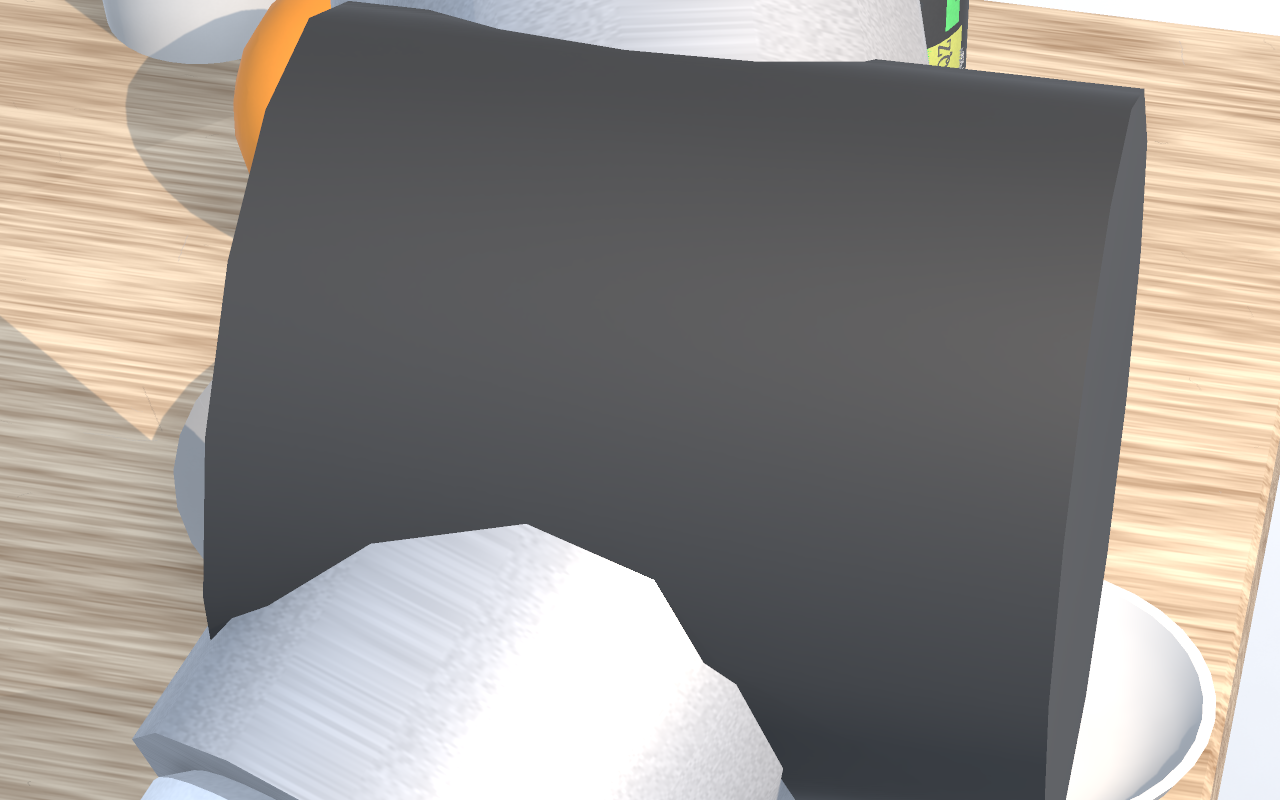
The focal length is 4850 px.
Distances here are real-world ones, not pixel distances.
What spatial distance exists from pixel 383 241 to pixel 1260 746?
1.312 m

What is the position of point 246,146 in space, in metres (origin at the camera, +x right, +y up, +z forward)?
(-0.102, 0.066, 1.258)

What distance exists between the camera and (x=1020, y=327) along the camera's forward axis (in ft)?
1.771

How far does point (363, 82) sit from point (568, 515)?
0.193 ft

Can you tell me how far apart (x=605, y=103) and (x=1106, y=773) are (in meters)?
0.577

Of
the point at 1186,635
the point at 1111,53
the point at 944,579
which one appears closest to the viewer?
the point at 944,579

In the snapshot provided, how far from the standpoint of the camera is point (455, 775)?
0.541m

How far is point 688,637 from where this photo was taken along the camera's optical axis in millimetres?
550

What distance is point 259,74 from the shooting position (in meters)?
1.249

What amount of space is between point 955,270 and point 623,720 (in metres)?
0.063

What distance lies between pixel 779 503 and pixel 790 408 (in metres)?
0.011

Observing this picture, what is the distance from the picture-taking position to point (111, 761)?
3.690ft

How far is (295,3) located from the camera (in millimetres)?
1253

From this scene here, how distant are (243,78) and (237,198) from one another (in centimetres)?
5.8

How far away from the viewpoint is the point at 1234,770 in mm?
1838

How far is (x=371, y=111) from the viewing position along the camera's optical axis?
0.561 meters

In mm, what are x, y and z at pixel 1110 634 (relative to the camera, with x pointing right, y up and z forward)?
(111, -55, 1140)

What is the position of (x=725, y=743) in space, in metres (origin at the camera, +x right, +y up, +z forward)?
(0.010, -0.039, 0.554)

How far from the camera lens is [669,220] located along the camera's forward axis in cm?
55.0

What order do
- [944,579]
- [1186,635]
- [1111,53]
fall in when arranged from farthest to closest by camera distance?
[1111,53], [1186,635], [944,579]

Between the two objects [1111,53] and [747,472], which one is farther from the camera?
[1111,53]

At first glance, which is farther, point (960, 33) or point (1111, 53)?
point (1111, 53)
